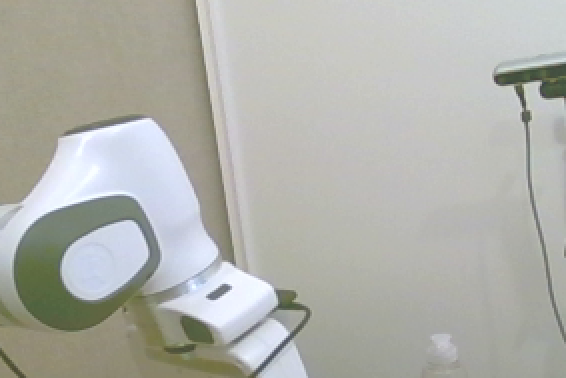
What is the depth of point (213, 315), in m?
0.585
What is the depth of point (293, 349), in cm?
60.8
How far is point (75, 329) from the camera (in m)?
0.543
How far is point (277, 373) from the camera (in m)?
0.597
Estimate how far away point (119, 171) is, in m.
0.564
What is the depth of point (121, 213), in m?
0.546
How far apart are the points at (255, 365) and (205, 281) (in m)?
0.080
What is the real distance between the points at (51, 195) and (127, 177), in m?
0.056
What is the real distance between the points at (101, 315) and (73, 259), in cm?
4.6
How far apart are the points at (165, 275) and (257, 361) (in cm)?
9.6
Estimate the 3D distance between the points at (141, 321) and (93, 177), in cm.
12.6
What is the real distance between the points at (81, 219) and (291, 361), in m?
0.191
